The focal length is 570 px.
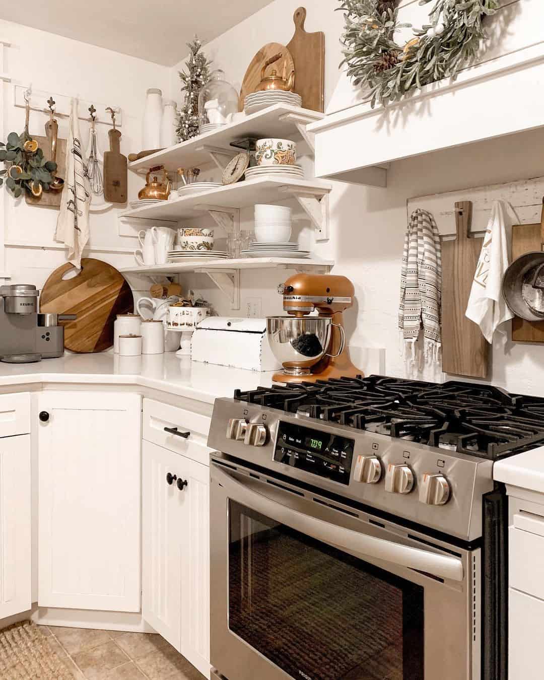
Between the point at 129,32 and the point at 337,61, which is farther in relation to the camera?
the point at 129,32

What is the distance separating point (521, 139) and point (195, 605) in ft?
5.33

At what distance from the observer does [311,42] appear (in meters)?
2.14

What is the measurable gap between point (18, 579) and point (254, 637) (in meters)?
1.10

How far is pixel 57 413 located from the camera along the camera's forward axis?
6.72ft

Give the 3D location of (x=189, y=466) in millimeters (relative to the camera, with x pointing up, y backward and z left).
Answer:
(-391, -1753, 256)

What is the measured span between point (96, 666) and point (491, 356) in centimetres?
162

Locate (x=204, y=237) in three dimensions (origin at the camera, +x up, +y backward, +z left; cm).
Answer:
(43, -238, 28)

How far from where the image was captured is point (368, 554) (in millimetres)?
1064

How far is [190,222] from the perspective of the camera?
297 centimetres

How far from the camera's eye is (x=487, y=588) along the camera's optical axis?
93 centimetres

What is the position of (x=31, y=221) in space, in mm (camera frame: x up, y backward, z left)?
(563, -2707, 1144)

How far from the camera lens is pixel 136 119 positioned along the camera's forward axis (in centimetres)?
301

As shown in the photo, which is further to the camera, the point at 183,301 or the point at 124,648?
the point at 183,301

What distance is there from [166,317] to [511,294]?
155cm

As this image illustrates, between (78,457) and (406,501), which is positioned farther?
(78,457)

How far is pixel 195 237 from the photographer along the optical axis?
93.5 inches

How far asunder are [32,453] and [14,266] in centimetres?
103

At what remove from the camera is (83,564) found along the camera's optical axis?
2070 millimetres

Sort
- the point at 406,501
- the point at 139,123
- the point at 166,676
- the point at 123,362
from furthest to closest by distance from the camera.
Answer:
the point at 139,123
the point at 123,362
the point at 166,676
the point at 406,501

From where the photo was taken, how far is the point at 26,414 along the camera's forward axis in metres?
2.02

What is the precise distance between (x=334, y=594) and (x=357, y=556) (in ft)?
0.43

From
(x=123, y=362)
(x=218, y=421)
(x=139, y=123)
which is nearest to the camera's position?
(x=218, y=421)
